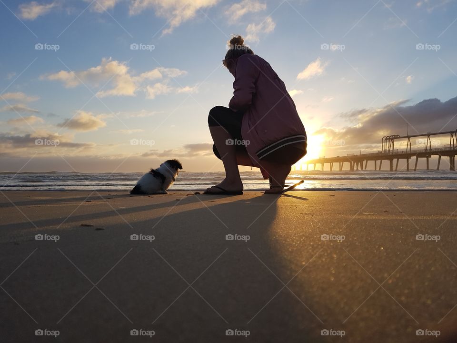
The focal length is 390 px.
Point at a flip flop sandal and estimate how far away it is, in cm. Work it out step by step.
Pixel: (223, 192)
Edges: (204, 191), (242, 193)
Span in the image = sqrt((242 - 204)^2 + (193 - 191)^2) = 38 px
Actual span ≈ 23.4 cm
Distance from the camera = focal length * actual span / span in the image = 390 * 23.4 / 38 = 240.2 cm
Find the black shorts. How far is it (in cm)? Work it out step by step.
Pixel: (235, 133)
Edges: (208, 116), (298, 159)
Span in the image = sqrt((298 - 208)^2 + (159 - 116)^2) = 100 px
Actual span ≈ 60.2 cm
Distance from the camera = focal length * actual span / span in the image = 390 * 60.2 / 100 = 234.8 cm
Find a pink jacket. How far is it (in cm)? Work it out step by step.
Pixel: (263, 108)
Edges: (246, 54), (267, 177)
Span in the image = sqrt((267 - 246)^2 + (177 - 54)^2) = 125 px
Actual span ≈ 69.0 cm
Distance from the camera = focal length * actual span / span in the image = 390 * 69.0 / 125 = 215.3 cm
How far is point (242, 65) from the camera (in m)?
2.15
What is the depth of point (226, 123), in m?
2.39
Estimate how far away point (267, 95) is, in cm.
216.6
